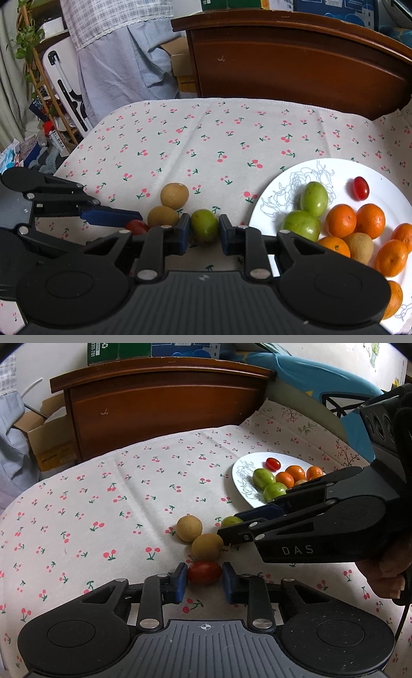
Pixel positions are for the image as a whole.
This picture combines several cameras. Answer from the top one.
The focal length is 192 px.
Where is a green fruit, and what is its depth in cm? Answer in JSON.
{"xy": [204, 223], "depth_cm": 13.2}
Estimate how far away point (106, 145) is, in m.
0.293
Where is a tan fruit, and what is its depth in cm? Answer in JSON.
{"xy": [359, 247], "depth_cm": 10.2}
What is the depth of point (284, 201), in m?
0.163
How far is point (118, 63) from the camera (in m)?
0.474
